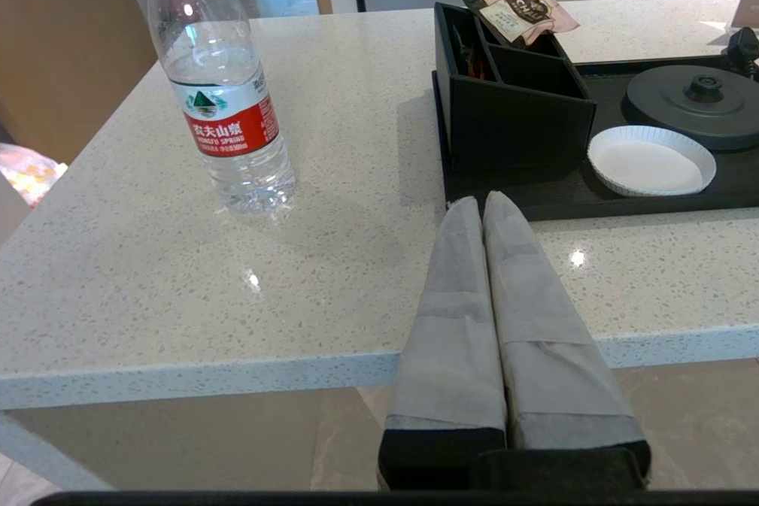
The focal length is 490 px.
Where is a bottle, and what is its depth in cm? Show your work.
Pixel: (196, 12)
Opposite edges: (178, 98), (262, 72)
Span in the image = √((262 - 178)² + (98 - 72)²) = 88 px
True span ≈ 5.9 cm
Distance from the camera = focal length × true span / span in the image = 490 × 5.9 / 88 = 32.9 cm
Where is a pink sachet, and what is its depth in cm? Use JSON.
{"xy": [520, 12], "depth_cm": 50.2}
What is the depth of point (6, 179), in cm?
153.4
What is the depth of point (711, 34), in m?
0.638
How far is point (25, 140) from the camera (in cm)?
179.7
